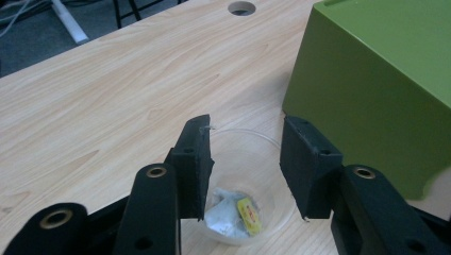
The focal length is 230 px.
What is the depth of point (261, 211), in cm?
21.4
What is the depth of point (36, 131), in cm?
27.2
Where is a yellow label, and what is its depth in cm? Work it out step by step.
Location: (249, 215)
Endpoints: (242, 199), (257, 233)
Apparent span = √((257 - 242)² + (233 - 199)²) = 37 px
True span ≈ 3.2 cm
Depth = focal length · true span / apparent span = 230 · 3.2 / 37 = 19.9 cm
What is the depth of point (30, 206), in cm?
22.3
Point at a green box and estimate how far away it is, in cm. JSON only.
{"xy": [370, 86], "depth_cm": 15.8}
